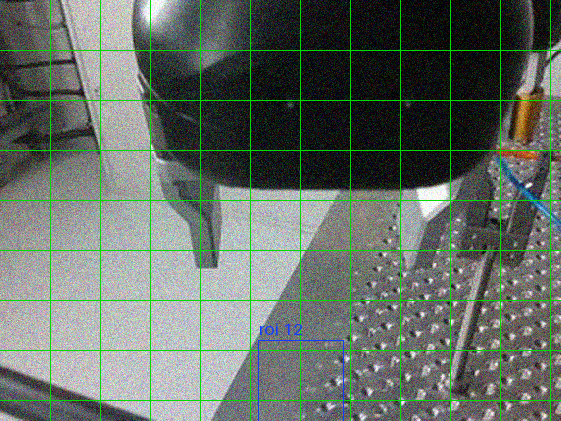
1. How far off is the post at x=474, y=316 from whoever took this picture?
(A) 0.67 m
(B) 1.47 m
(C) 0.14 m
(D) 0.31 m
D
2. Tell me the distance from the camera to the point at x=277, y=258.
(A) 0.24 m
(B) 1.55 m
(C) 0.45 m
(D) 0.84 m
B
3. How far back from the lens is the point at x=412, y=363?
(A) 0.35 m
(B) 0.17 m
A
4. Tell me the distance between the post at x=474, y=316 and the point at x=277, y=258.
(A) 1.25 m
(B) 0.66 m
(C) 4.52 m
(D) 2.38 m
A
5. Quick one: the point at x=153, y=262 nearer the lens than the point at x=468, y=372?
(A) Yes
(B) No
B
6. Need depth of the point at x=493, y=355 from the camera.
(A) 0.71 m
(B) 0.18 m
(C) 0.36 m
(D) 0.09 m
C
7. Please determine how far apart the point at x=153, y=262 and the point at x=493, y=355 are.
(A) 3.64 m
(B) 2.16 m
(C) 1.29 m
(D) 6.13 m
C
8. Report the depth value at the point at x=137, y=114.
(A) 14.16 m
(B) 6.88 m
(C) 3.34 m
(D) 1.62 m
D
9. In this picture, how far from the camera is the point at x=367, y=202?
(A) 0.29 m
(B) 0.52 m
B
